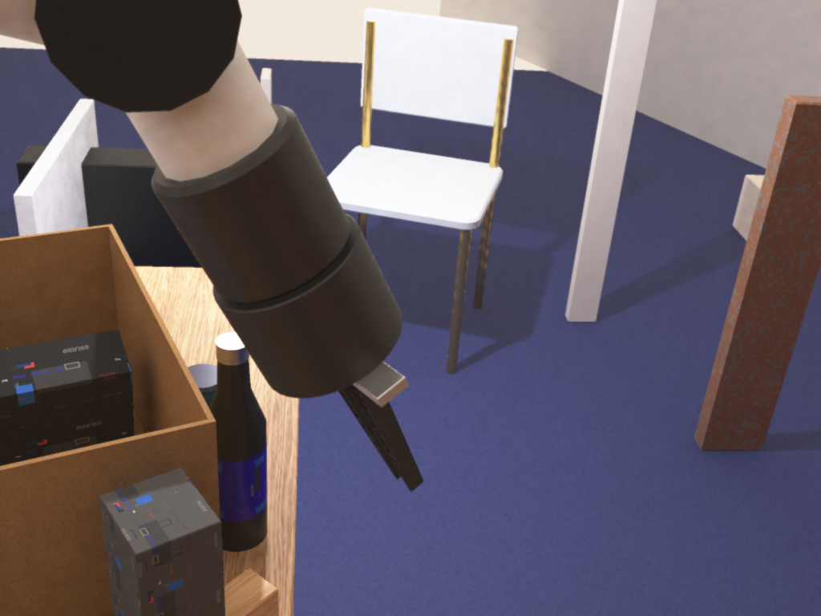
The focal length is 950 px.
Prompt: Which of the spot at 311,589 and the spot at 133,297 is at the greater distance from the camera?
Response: the spot at 311,589

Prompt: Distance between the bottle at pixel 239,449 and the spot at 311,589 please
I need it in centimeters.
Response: approx. 108.2 centimeters

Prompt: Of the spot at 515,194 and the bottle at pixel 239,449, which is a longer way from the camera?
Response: the spot at 515,194

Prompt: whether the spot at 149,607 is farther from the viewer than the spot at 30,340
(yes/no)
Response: no

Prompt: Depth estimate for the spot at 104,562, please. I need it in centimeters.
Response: approx. 79.1 centimeters

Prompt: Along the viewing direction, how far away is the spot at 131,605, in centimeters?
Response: approx. 71.6 centimeters

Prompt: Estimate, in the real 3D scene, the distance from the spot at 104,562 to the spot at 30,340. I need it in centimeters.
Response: approx. 39.5 centimeters

